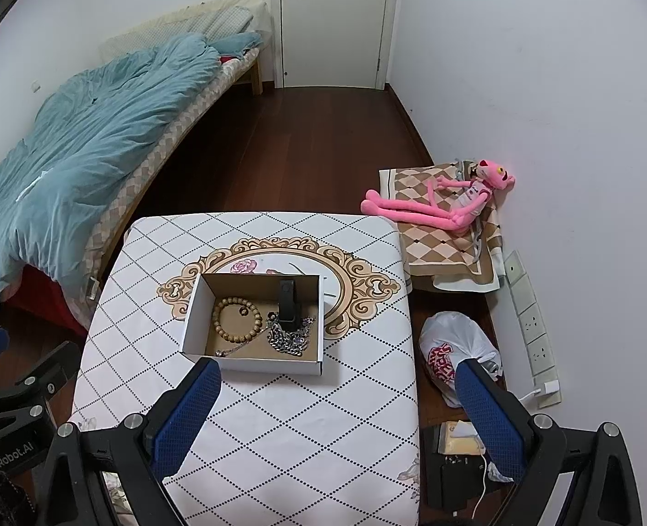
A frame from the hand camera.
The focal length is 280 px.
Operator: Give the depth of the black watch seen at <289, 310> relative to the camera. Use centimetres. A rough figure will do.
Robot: approx. 37 cm
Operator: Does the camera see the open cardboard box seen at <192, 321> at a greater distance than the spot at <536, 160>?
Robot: no
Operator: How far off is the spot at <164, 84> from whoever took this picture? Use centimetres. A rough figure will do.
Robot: approx. 82 cm
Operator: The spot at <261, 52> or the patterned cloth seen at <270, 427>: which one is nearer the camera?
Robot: the patterned cloth seen at <270, 427>
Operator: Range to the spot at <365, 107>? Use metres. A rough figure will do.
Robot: approx. 1.88 m
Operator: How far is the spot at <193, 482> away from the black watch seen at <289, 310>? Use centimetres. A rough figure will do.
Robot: approx. 29 cm
